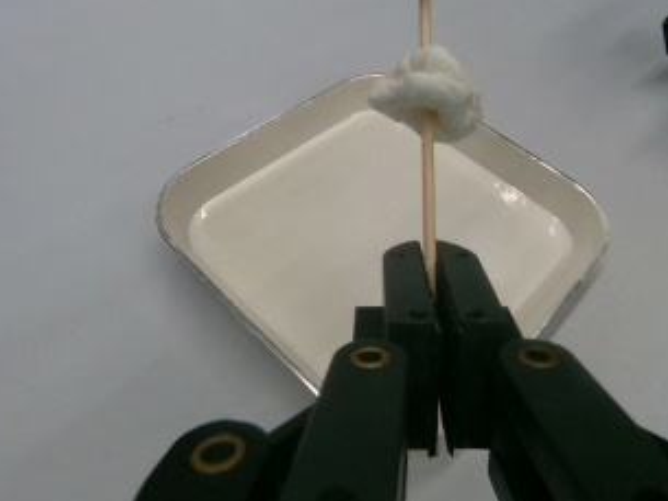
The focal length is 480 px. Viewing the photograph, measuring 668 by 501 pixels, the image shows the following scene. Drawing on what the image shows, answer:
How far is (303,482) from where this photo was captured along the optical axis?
0.050m

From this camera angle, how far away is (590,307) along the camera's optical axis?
193 millimetres

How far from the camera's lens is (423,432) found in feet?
0.254

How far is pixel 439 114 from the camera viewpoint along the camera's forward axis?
0.127 meters

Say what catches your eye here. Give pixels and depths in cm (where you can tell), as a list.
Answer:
- thin wooden skewer [430, 173]
- tray [242, 193]: 22.2 cm

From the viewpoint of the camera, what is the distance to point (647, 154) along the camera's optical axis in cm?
25.2

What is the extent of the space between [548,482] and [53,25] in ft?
1.144

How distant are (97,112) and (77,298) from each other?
0.111m

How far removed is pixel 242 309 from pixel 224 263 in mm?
35

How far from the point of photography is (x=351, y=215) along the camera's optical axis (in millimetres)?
216

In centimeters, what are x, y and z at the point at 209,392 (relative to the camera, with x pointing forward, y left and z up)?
(16.9, 4.3, -5.0)

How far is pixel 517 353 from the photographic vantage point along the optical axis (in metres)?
0.069

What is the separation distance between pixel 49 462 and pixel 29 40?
0.243 metres

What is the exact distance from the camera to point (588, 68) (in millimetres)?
300

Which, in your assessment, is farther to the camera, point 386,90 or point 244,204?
point 244,204

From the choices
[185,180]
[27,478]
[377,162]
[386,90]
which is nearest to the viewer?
[386,90]

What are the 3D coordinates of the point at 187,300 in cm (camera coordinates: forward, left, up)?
(19.0, 5.6, -2.0)

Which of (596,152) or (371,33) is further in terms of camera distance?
(371,33)
